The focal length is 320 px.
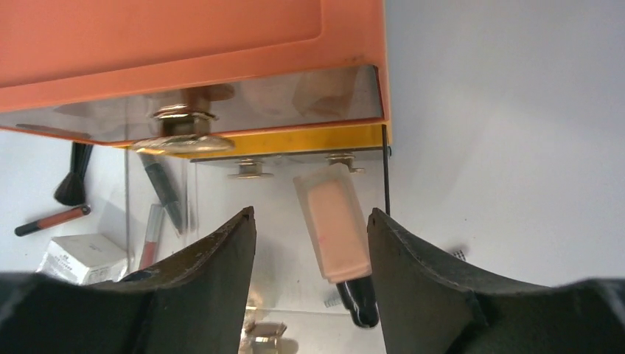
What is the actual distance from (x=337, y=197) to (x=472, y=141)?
0.153 metres

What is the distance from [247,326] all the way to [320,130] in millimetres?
136

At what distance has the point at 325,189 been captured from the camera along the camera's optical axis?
0.639ft

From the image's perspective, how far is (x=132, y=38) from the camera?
0.102 m

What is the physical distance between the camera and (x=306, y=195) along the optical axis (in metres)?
0.200

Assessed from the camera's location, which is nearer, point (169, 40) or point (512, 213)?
point (169, 40)

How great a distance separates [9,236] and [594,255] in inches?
24.79

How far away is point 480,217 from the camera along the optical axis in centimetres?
26.9

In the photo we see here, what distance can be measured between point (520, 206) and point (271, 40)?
0.849 ft

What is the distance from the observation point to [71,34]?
10.8 centimetres

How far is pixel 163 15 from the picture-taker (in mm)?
99

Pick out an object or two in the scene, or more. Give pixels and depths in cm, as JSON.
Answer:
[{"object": "beige foundation bottle", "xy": [334, 229], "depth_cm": 19.0}, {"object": "orange three-drawer chest", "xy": [184, 51], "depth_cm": 9.6}]

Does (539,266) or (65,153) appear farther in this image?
(65,153)

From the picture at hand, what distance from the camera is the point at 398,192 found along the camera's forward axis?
28.6 centimetres

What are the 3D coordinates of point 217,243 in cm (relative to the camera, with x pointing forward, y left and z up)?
(10.1, 3.1, -2.1)

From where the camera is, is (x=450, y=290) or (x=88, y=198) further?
(x=88, y=198)

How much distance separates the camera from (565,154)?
0.255 metres

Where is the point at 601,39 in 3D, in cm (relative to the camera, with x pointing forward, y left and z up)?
(25.4, -23.0, 11.1)
